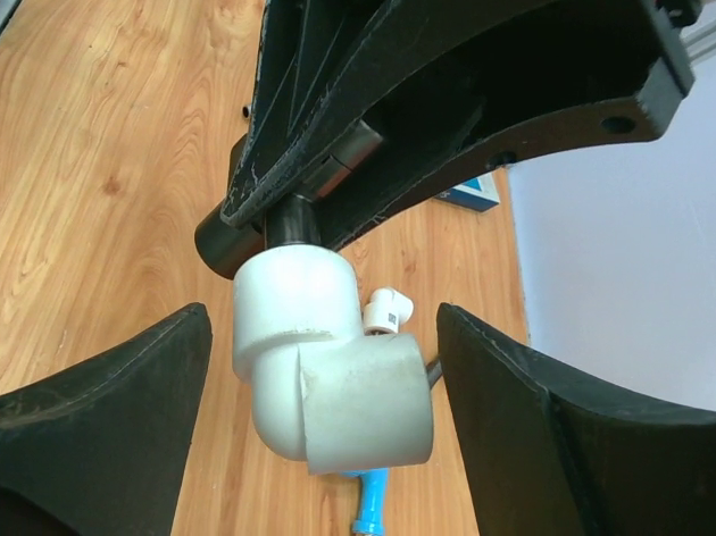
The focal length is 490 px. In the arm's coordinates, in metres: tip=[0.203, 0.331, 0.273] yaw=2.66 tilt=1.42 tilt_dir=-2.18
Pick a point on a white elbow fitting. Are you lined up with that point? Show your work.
White elbow fitting: at (338, 379)
Spot straight below the gripper: (308, 319)
Error right in the image ≈ -0.012 m, after correcting for the viewing angle (in raw pixels, the point is right of the landing spot)
Error up in the image ≈ -0.025 m
Image right, in the arm's axes = (cos(yaw), sin(yaw)) = (cos(2.66), sin(2.66)) = (-0.886, 0.463)
Image up, in the arm's axes = (-sin(yaw), cos(yaw)) = (-0.463, -0.886)
Move = error right * image right + error up * image up = -0.012 * (-0.886, 0.463) + (-0.025) * (-0.463, -0.886) = (0.022, 0.017) m
Target = tip + move = (0.203, 0.331) + (0.022, 0.017) = (0.225, 0.348) m
Distance to move = sqrt(0.022^2 + 0.017^2) = 0.028 m
Lined up (within 0.02 m)? 0.028 >= 0.02, so no
